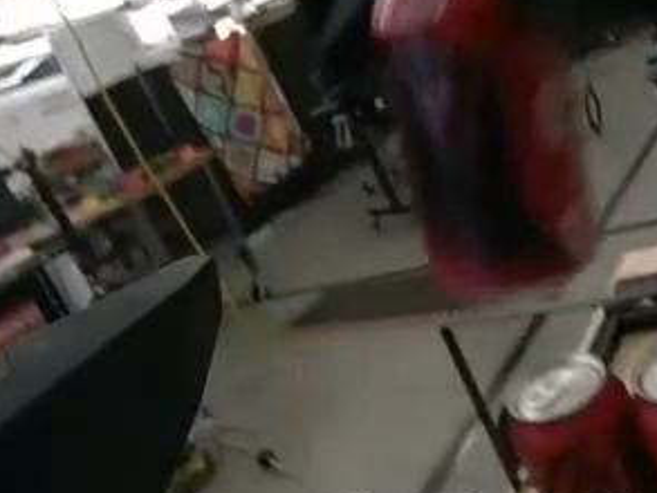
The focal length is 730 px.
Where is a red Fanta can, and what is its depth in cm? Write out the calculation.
Location: (483, 88)
Opposite edges: (401, 130), (572, 93)
Size in the image = sqrt((572 - 401)**2 + (130 - 93)**2) = 175 px
Actual size ~ 6.1 cm
Depth = focal length * actual size / size in the image = 730 * 6.1 / 175 = 25.4 cm
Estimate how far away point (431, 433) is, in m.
2.340
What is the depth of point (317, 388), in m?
3.001
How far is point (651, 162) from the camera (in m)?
3.700
